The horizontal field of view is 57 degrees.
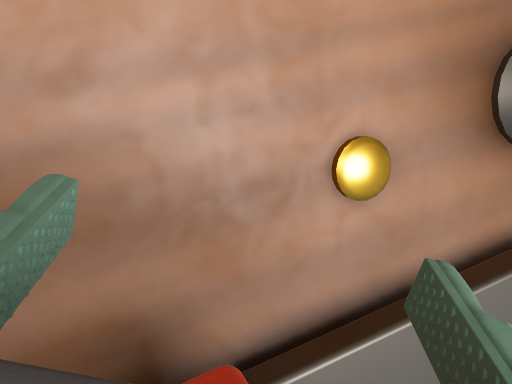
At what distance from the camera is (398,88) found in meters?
0.266

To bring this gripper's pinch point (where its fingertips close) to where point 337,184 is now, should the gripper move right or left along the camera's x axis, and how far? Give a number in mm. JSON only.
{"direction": "right", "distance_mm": 46}

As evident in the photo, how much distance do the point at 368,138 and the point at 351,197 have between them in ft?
0.110

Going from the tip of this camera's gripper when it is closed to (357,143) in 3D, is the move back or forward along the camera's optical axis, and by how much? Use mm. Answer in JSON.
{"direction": "forward", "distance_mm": 103}

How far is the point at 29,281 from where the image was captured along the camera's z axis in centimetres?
11.9

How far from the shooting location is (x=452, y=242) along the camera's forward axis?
0.301 metres

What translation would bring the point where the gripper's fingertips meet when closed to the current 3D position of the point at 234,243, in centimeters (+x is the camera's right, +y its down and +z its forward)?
(-0.9, 0.9, 9.3)

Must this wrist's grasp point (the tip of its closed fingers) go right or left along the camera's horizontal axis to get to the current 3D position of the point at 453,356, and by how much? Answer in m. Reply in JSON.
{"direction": "right", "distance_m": 0.054}

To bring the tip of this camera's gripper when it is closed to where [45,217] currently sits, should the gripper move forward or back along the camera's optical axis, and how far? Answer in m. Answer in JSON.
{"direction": "back", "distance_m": 0.032}

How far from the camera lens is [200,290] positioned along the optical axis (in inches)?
9.55

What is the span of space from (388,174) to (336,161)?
1.30 inches

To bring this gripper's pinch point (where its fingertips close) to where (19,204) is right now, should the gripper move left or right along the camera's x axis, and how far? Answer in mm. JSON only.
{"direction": "left", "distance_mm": 59}

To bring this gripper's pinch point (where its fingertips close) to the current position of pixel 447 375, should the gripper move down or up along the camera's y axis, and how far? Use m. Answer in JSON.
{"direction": "down", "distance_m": 0.032}

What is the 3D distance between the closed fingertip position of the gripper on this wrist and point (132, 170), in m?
0.092

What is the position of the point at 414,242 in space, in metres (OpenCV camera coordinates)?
(0.097, 0.031, 0.289)

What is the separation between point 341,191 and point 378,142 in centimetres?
3.4

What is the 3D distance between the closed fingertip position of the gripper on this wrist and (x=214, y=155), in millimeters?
90

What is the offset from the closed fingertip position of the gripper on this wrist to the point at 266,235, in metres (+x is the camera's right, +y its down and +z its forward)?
(0.007, 0.006, 0.099)

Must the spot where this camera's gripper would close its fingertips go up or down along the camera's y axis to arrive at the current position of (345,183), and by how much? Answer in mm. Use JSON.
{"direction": "up", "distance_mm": 22}

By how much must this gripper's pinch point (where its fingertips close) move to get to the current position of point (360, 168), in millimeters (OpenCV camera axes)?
(58, -30, 104)
